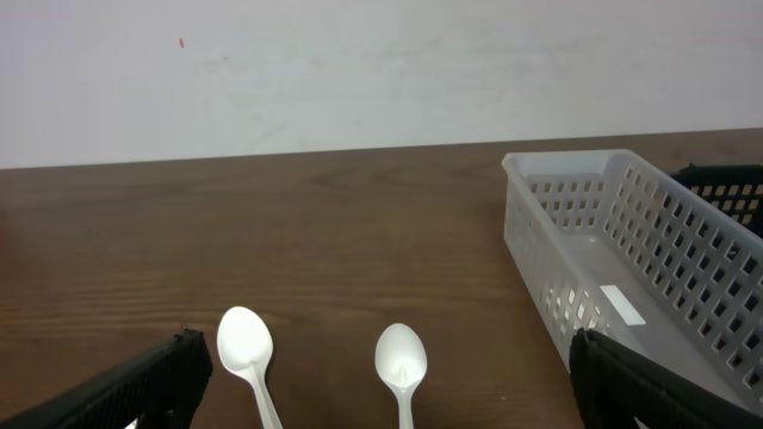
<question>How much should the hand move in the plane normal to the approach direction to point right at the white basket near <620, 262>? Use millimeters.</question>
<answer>In gripper coordinates, pointing the fingers straight at the white basket near <620, 262> calls for a shift of 226 mm to the right and 130 mm down.</answer>
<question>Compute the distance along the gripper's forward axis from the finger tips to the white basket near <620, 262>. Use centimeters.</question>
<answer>Around 24.0 cm to go.</answer>
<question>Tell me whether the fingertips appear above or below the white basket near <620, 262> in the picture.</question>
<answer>In the picture, the fingertips are below the white basket near <620, 262>.</answer>
